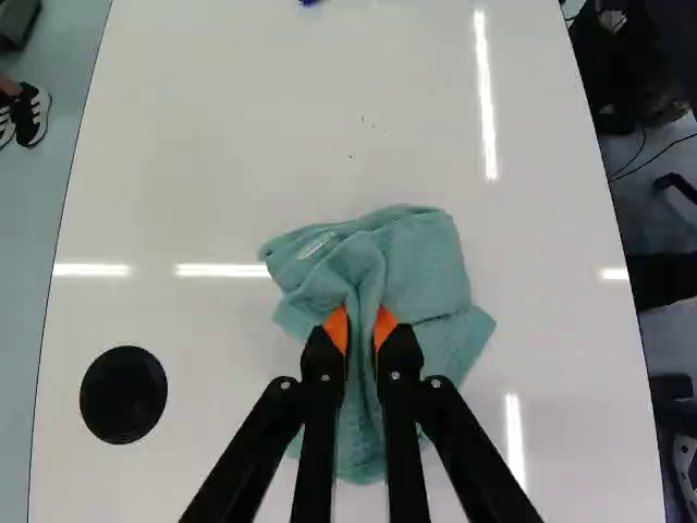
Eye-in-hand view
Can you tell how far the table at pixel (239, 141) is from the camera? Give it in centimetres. The camera is 29.3 cm from the table at pixel (239, 141).
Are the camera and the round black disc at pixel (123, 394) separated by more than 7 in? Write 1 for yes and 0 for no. 1
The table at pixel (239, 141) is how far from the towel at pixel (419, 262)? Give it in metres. About 0.247 m apart.
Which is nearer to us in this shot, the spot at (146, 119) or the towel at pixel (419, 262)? The towel at pixel (419, 262) is the nearer one.
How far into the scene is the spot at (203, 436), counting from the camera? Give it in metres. That's 0.241 m.
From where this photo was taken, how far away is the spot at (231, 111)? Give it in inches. 11.8 in or so.
